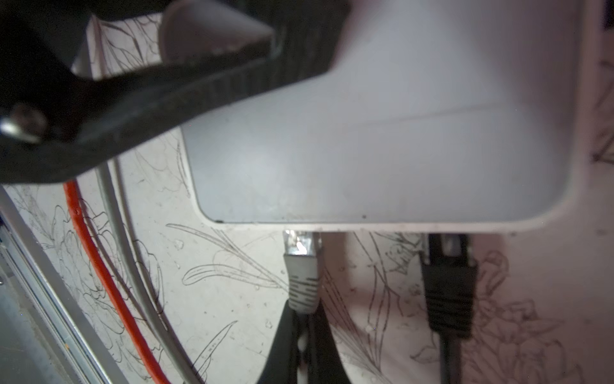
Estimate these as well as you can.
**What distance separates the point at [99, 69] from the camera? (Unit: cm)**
11.6 cm

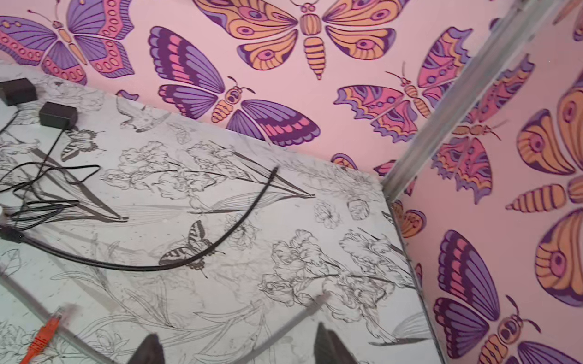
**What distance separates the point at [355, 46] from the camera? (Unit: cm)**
57.5 cm

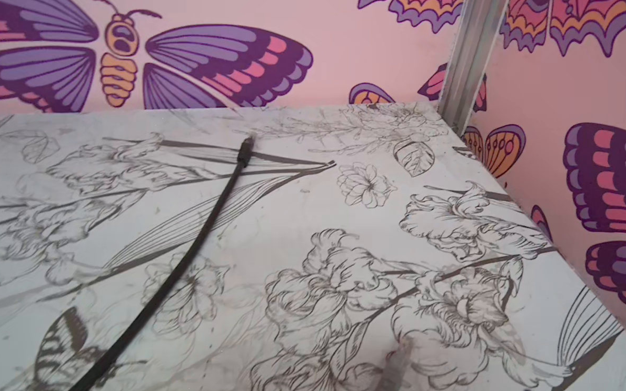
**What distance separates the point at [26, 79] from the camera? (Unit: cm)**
39.8 cm

